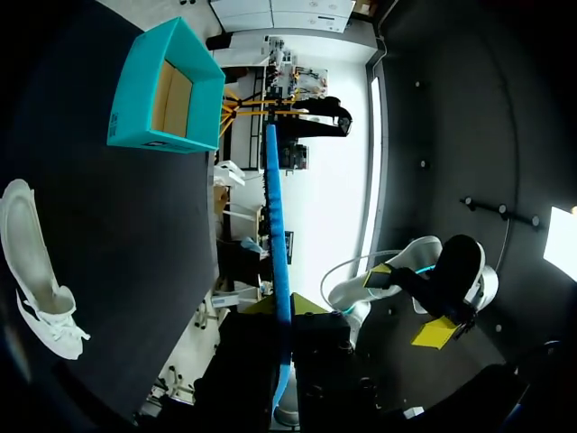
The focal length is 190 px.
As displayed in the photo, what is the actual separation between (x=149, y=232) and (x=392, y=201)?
10.342 feet

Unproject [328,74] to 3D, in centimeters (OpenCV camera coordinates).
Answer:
(74.4, -261.7, 259.9)

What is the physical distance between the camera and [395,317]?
291.7 cm

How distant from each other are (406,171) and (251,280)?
283.3 cm

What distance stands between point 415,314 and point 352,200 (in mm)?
2291

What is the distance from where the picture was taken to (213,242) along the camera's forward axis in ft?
3.130

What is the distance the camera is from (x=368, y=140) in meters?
2.896

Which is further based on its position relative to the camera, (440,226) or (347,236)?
(347,236)

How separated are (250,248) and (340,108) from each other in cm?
202.7

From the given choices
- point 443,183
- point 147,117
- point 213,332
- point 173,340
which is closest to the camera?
point 147,117

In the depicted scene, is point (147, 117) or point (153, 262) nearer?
point (147, 117)

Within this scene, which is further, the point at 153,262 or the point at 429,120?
the point at 429,120

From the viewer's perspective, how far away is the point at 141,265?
39.7 cm

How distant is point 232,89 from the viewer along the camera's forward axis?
7.657ft

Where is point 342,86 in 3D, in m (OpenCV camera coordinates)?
(0.982, -2.400, 2.664)

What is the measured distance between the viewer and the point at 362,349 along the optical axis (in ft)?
11.333

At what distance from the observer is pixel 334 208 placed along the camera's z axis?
315.8 centimetres

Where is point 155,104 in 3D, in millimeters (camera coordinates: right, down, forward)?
(-365, -325, 359)

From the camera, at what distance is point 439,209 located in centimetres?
208.7

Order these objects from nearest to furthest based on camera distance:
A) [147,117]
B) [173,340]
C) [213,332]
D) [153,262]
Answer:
[147,117] → [153,262] → [173,340] → [213,332]

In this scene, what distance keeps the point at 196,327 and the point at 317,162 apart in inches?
120.14

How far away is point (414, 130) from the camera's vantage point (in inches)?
94.05

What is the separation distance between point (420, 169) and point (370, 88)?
1.727m
